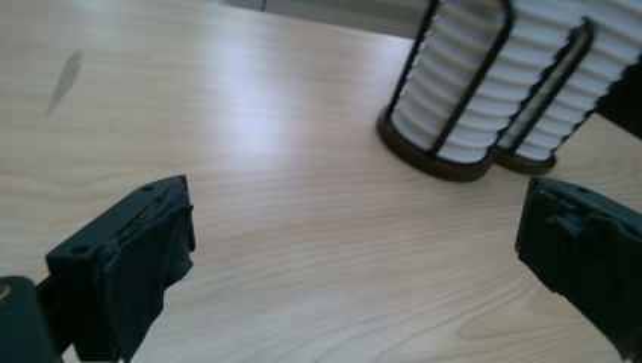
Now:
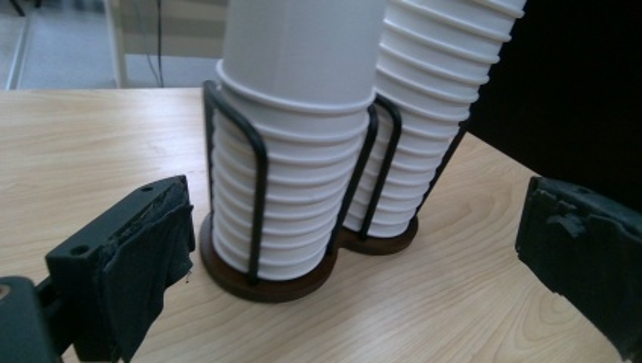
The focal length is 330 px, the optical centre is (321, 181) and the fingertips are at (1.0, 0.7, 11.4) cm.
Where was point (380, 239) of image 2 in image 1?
[524, 159]
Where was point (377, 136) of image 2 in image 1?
[568, 53]
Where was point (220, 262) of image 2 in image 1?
[402, 139]
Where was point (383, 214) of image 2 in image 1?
[538, 133]
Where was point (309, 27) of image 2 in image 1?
out of view
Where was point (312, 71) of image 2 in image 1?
out of view
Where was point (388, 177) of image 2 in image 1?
[558, 96]
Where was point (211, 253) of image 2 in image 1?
[393, 132]
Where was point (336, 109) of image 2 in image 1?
out of view
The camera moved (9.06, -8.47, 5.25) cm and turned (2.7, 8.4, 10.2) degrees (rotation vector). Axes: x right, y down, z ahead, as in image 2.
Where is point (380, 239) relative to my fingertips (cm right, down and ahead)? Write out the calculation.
Same point in image 1: (524, 159)
Lens distortion: small
Without the rotation = (524, 159) rotated by (-2.7, -8.4, -10.2) degrees = (457, 147)
Disparity in y = 147 - 239 = -92 px
Pixels from centre = 147 - 181 = -34 px
Depth = (focal length * move down - pixels from centre * move ahead) / disparity = (330 * (-8.47) - (-34) * 5.25) / (-92) = (-2795.1 - (-178.5)) / (-92) = -2616.6 / (-92) = 28.4 cm
Right of the camera = (x - centre x) * depth / focal length = (380 - 321) * 28.4 / 330 = 5.1 cm
Down from the camera = (y - centre y) * depth / focal length = (239 - 181) * 28.4 / 330 = 5.0 cm
From the fingertips = (right, down, depth) - fingertips = (5.1, 5.0, 28.4) - (1.0, 0.7, 11.4) = (4.1, 4.3, 17.0) cm
Between the fingers? no
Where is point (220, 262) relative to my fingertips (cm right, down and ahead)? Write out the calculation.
Same point in image 1: (402, 139)
Lens distortion: small
Without the rotation = (402, 139) rotated by (-2.7, -8.4, -10.2) degrees = (345, 146)
Disparity in x = 345 - 220 = 125 px
Pixels from centre = 345 - 321 = 24 px
Depth = (focal length * move right - pixels from centre * move ahead) / disparity = (330 * 9.06 - 24 * 5.25) / 125 = (2989.8 - 126) / 125 = 2863.8 / 125 = 22.9 cm
Right of the camera = (x - centre x) * depth / focal length = (220 - 321) * 22.9 / 330 = -7.0 cm
Down from the camera = (y - centre y) * depth / focal length = (262 - 181) * 22.9 / 330 = 5.6 cm
From the fingertips = (right, down, depth) - fingertips = (-7.0, 5.6, 22.9) - (1.0, 0.7, 11.4) = (-8.0, 4.9, 11.5) cm
Between the fingers? no
